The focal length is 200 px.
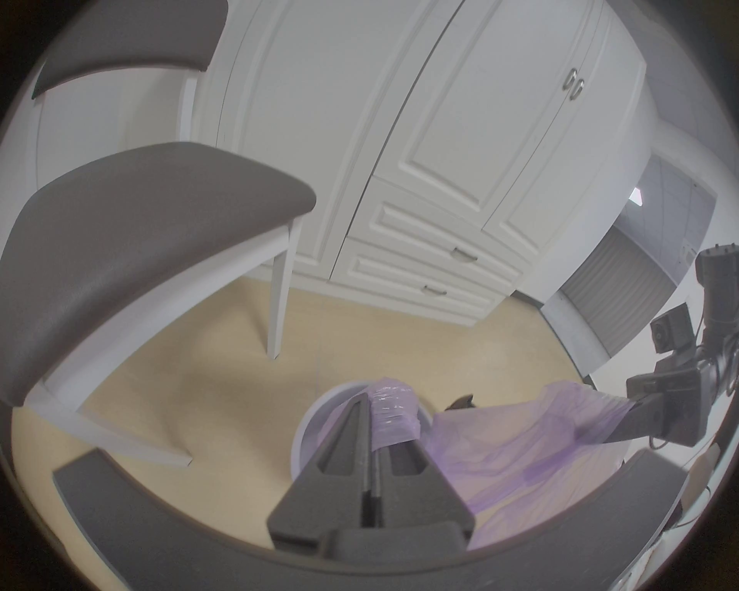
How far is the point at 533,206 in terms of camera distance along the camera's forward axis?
1.735 ft

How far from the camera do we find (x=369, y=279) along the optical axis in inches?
27.46

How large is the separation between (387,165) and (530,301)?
224.7 cm

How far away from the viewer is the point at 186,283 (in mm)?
134

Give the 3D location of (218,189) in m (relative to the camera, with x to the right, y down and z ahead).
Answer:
(-0.147, -0.104, 0.151)

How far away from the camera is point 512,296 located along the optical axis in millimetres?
1732

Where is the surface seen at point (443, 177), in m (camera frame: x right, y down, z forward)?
(0.197, -0.319, 0.468)

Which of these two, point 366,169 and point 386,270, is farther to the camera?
point 386,270

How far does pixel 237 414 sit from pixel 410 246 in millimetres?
653

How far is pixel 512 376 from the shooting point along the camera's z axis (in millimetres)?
857

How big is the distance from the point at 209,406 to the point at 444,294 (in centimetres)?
84.0

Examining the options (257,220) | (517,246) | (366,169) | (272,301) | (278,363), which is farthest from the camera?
(517,246)

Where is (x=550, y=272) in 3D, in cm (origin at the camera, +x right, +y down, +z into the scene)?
(180.1, -23.6, 155.7)

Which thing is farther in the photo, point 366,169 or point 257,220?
point 366,169

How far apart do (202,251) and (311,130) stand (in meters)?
0.421

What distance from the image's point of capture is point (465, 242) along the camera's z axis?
61.1 cm

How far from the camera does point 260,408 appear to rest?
393 millimetres

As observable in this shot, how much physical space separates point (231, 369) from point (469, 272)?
0.829 metres

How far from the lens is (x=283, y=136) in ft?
1.179

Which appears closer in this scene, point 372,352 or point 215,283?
point 215,283

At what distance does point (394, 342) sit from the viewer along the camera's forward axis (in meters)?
0.718

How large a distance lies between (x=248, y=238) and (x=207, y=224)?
2.04 inches

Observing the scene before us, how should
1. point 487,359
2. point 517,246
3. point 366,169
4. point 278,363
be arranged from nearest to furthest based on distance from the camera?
point 366,169
point 278,363
point 517,246
point 487,359
